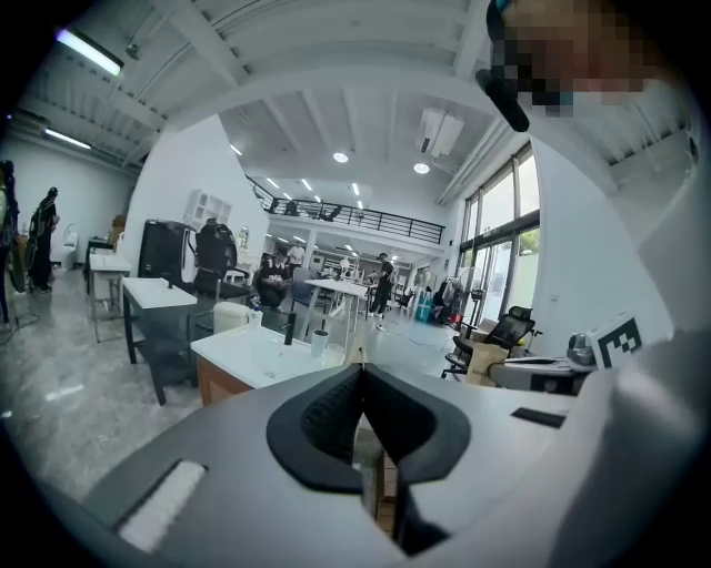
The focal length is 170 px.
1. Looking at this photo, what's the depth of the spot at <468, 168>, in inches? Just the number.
144.5
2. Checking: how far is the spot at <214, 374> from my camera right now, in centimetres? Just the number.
48.0
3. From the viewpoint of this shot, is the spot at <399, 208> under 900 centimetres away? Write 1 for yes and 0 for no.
1
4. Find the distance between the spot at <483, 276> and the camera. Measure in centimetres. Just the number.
347.4
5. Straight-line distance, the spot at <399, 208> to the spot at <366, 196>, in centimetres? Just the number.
138.5
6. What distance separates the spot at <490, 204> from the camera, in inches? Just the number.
142.7
